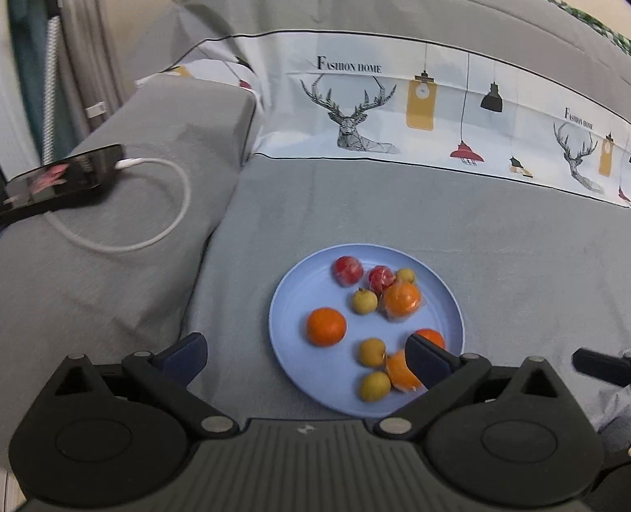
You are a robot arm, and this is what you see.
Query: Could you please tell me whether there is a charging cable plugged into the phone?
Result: Yes, a white cable is plugged into the phone.
Query: How much distance lies between the orange at (326, 327) and the bed at (500, 251), point to point (centimeters)? Leave out the unit.
Result: 29.5
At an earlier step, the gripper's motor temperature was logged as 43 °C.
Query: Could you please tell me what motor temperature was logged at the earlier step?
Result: The logged motor temperature was 43 °C.
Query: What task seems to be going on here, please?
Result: The gripper seems to be reaching toward a plate to handle the fruit on it.
Query: Report the depth value at the bed at (500, 251). I need it in centimeters. Leave out the unit.
Result: 38.9
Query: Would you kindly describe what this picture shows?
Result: A black gripper is positioned over grey fabric holding a blue plate of small round fruits, with a phone to the left and a white strip printed with deer and lamps behind.
